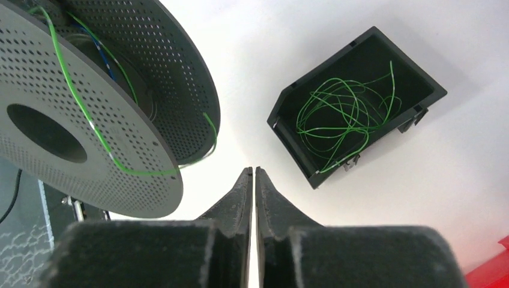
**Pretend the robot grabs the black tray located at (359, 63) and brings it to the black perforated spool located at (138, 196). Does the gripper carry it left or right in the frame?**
left

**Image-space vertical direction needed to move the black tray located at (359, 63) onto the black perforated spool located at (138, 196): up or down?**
down

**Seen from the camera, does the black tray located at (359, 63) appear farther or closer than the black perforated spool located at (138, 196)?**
farther

